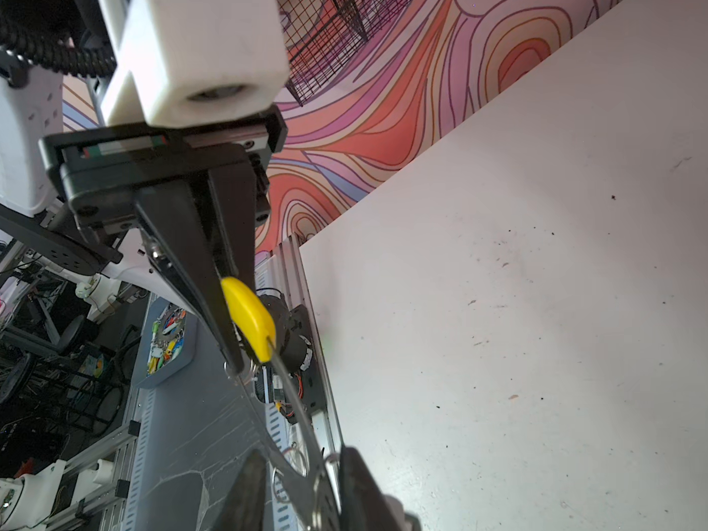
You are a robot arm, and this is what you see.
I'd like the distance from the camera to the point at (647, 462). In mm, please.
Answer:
336 mm.
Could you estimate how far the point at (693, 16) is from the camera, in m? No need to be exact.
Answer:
0.57 m.
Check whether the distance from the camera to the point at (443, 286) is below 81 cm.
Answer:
Yes.
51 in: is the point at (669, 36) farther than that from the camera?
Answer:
No.
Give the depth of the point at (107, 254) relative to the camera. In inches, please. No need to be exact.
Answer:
13 in.
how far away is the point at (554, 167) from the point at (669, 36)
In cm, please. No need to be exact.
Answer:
23 cm.
